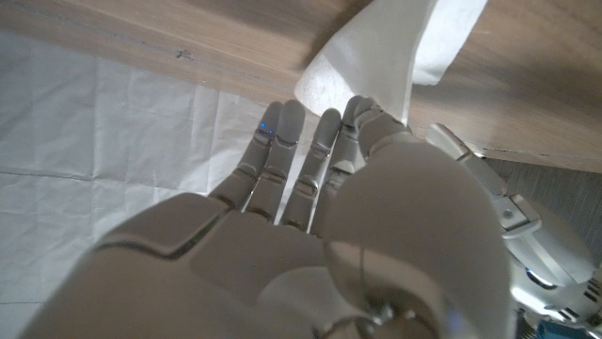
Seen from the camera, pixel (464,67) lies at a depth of 14.1 centimeters.
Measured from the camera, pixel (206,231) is 6.5 centimeters away.
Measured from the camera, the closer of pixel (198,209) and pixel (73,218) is pixel (198,209).
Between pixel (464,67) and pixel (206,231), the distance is 17.9 centimeters.
